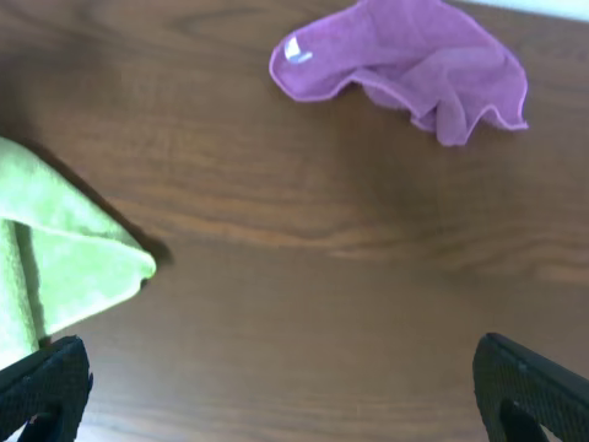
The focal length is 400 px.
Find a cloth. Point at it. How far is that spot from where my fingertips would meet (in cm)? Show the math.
Where the fingertips would meet: pixel (274, 365), depth ≈ 9.5 cm
Cloth: pixel (410, 48), depth ≈ 44.6 cm
Ahead = object depth − fingertip depth = 44.6 − 9.5 = 35.1 cm
Right of the fingertips ≈ 15.3 cm
Down from the fingertips ≈ -22.7 cm
Straight-line distance = √(ahead² + right² + down²) = √(35.1² + 15.3² + (-22.7)²) = 44.5 cm
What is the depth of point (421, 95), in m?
0.399
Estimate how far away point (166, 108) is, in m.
0.422
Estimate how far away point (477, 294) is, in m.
0.407
